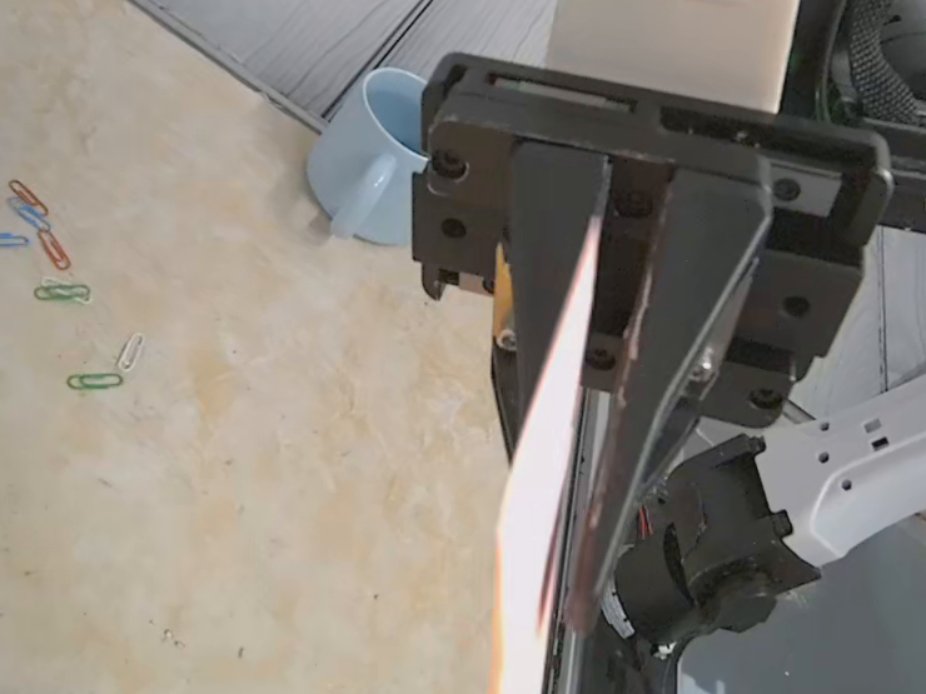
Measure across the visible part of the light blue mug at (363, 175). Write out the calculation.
Physical size ≈ 12.1 cm
Endpoints: (350, 237), (387, 67)
Size in pixels = sqrt((387 - 350)^2 + (237 - 67)^2) = 174 px
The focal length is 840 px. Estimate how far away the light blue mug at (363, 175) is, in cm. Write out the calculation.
Distance from the camera = focal length * physical size / size in pixels = 840 * 12.1 / 174 = 58.4 cm
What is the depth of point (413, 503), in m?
0.528
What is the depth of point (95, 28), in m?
0.607
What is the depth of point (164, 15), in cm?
69.5
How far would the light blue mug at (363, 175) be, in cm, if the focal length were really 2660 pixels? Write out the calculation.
Distance from the camera = focal length * physical size / size in pixels = 2660 * 12.1 / 174 = 185.0 cm
